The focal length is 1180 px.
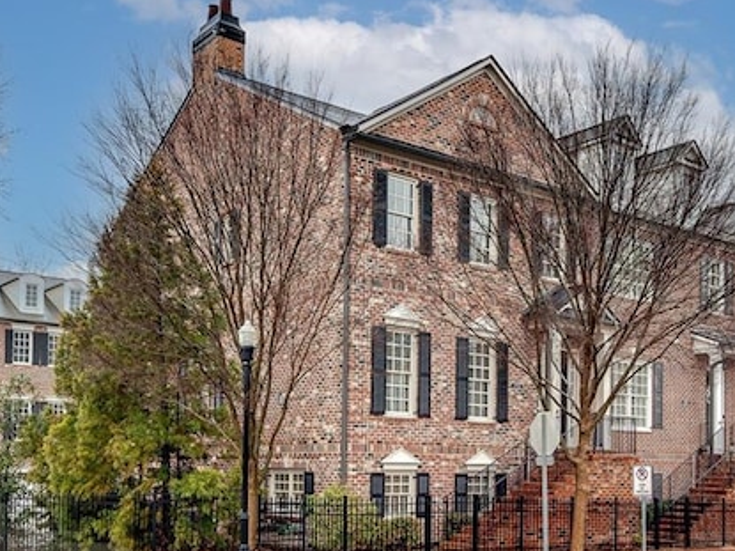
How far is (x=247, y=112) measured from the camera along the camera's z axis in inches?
857

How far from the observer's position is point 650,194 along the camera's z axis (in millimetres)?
21407

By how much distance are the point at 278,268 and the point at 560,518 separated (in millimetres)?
8744

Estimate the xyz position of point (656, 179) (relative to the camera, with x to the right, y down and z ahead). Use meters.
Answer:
(5.24, -1.74, 21.34)

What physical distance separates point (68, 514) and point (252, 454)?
13.3 feet

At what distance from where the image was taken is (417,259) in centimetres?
2634

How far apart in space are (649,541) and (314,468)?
27.1ft

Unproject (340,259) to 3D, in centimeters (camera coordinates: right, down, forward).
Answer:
(-53, -32, 2356)

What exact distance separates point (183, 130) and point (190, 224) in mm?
2242

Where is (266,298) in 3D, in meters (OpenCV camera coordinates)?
(-1.85, 0.42, 21.75)

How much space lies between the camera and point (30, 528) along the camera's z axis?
23.4 m

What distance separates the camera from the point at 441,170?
2680cm

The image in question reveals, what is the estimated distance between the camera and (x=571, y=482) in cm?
2589

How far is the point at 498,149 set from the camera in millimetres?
22267

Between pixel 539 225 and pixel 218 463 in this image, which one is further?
pixel 218 463

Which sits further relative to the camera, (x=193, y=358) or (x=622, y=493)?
(x=622, y=493)

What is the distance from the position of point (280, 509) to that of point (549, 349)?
705 centimetres

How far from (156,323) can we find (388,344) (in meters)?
6.01

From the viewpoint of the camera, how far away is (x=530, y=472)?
27.3 meters

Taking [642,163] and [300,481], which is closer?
[642,163]

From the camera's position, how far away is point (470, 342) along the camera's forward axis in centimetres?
2749
